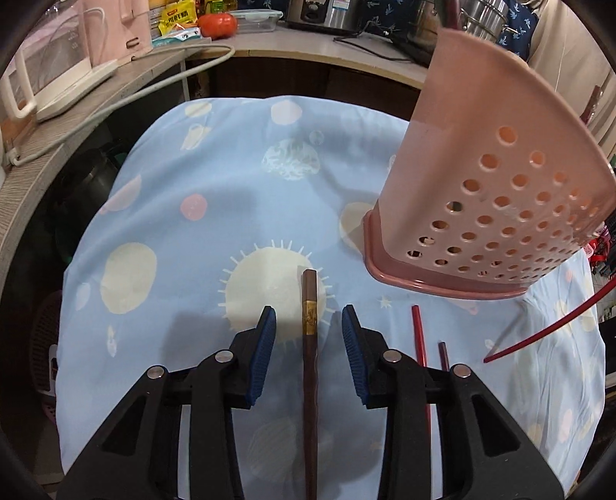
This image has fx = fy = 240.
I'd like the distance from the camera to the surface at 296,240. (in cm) Approx. 15.7 centimeters
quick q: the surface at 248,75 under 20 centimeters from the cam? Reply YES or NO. NO
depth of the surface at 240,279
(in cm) Approx. 13.9 centimeters
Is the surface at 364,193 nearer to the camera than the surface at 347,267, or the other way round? The surface at 347,267
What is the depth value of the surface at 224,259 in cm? Approx. 14.4 centimeters
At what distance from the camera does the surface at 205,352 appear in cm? Approx. 11.4 centimeters
